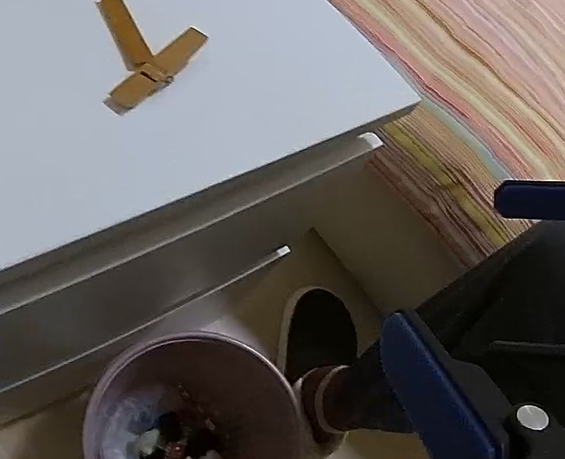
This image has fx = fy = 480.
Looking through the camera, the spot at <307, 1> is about 307 mm away.
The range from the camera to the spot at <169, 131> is 209 mm.
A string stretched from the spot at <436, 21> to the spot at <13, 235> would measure 557 mm.
